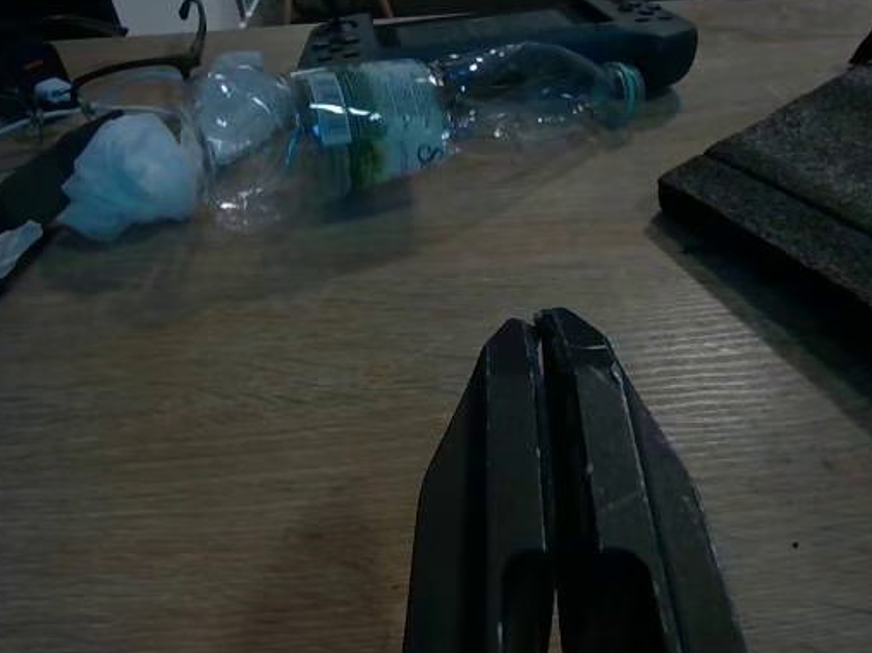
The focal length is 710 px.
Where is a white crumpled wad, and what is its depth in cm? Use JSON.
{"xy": [122, 176], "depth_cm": 27.6}
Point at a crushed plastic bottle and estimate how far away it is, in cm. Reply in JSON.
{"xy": [399, 122], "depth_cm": 28.0}
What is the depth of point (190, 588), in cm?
17.5
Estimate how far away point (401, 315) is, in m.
0.252
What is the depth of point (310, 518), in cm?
19.0
